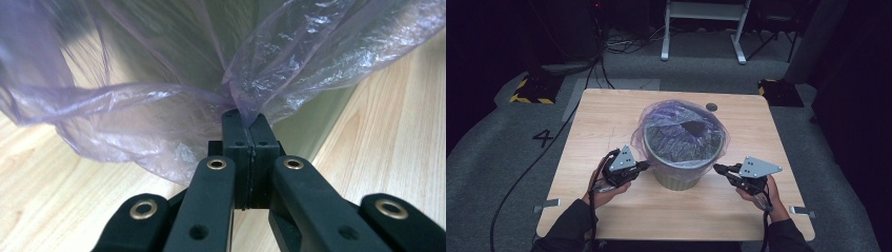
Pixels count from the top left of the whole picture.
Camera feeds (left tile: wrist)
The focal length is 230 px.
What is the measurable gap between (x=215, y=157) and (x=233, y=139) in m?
0.013

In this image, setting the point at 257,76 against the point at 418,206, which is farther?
the point at 418,206

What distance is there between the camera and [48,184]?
22.4 cm

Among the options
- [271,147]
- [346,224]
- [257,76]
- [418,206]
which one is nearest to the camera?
[346,224]

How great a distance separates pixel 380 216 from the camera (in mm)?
55

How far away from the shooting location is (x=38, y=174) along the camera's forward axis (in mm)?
233

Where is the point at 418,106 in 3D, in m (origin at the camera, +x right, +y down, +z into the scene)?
(0.211, -0.021, 0.245)

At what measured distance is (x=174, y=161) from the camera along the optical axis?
7.33 inches

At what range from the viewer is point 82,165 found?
0.235 metres

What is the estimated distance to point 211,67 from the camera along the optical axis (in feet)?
0.384

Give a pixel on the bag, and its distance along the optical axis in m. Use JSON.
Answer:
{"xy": [293, 63], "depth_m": 0.108}

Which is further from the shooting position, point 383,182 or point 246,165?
point 383,182

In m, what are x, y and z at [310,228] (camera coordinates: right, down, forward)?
(0.020, 0.024, 0.052)

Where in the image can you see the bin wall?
[316,123]

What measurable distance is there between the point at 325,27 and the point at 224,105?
6.5cm

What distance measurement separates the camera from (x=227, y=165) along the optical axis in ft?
0.249

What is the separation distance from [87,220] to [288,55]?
0.207 meters

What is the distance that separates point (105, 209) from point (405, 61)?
38.9 centimetres

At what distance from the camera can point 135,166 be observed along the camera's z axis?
0.228 meters
